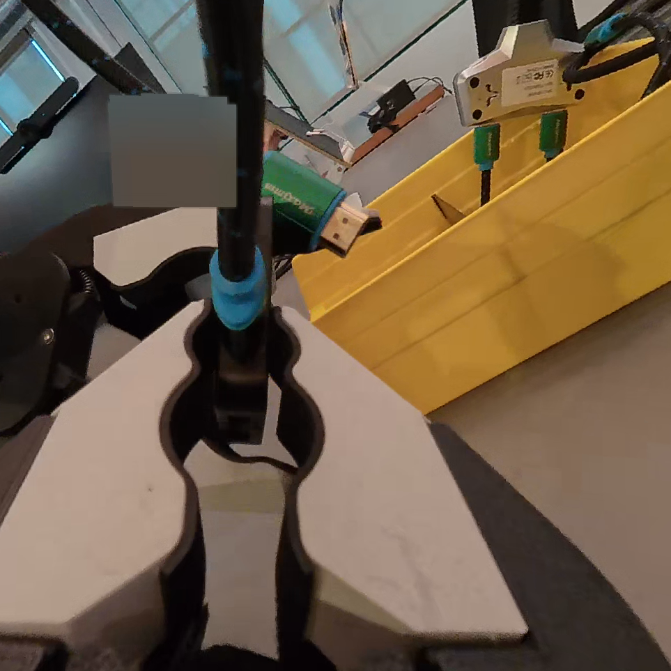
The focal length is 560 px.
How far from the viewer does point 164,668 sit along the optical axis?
0.919 ft

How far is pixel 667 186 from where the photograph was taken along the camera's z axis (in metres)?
0.333

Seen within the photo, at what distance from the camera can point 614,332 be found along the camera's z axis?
0.351m

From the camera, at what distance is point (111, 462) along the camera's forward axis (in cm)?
7.9

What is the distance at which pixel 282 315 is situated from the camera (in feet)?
0.407

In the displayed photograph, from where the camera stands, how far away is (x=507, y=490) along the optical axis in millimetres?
86

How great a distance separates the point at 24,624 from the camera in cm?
5.6

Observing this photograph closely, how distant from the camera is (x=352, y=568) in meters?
0.070

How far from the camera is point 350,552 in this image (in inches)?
2.84
